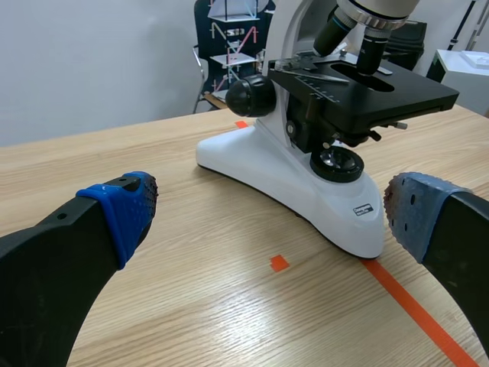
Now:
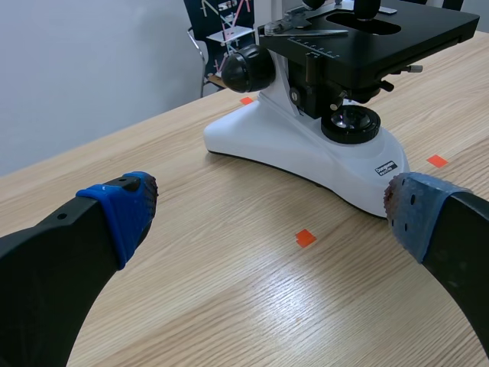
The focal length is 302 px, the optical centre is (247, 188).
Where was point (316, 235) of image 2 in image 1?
[290, 262]
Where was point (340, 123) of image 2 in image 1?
[328, 161]
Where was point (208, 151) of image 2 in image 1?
[198, 165]
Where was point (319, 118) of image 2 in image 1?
[309, 153]
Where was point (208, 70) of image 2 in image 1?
[205, 88]
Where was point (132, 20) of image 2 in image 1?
[141, 26]
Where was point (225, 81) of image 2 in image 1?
[227, 102]
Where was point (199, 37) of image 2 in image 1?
[203, 56]
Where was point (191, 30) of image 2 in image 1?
[196, 47]
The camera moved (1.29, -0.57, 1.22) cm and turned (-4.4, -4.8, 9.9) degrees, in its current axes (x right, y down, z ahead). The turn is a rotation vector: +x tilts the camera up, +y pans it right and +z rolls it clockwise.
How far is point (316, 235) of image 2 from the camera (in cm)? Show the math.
Same point in image 1: (290, 262)
Lens distortion: small
Without the rotation = (290, 262) rotated by (4.4, 4.8, -9.9) degrees = (325, 228)
Shift in x = 325 - 316 = 9 px, too small to triangulate
Depth ≈ 33.4 cm
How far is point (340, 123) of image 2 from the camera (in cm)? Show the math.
Same point in image 1: (328, 161)
Lens distortion: small
Without the rotation = (328, 161) rotated by (4.4, 4.8, -9.9) degrees = (349, 120)
Shift in x = 349 - 340 = 9 px, too small to triangulate
Depth ≈ 33.1 cm
